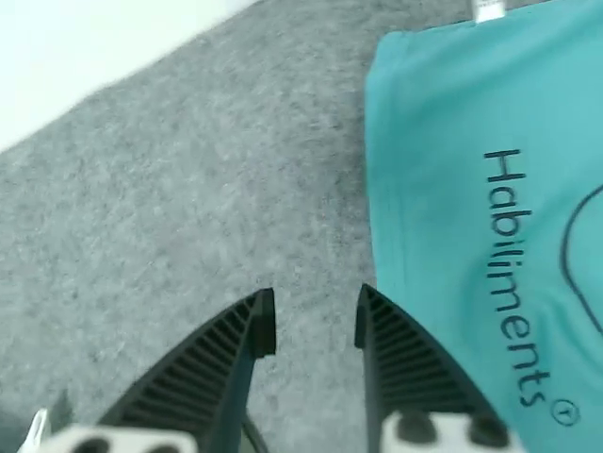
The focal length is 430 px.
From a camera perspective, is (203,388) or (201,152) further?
(201,152)

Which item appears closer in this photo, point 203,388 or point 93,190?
point 203,388

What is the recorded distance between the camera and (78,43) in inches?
10.45

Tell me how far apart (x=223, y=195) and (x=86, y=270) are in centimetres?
9.2

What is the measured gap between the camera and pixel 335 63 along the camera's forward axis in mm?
244

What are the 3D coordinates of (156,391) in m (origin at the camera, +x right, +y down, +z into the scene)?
(-0.028, 0.035, 0.089)

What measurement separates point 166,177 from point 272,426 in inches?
6.03

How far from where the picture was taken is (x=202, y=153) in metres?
0.250

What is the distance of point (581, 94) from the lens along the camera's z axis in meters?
0.209

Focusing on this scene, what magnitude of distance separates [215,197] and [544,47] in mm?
188

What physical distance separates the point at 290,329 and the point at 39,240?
16.0cm

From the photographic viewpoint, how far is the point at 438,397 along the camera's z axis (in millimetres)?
84

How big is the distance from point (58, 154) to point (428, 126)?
218 mm

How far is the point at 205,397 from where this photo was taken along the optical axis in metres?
0.088

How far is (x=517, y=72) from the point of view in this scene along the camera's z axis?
21.7cm

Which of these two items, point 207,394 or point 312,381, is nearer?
point 207,394

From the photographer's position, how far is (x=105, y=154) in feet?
0.851

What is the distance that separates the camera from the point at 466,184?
22.1 centimetres

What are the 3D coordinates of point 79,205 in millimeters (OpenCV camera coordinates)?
(-127, -10, 258)

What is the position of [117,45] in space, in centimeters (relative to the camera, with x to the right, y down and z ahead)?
(-10.7, -10.8, 26.3)

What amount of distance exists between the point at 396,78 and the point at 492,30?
53mm
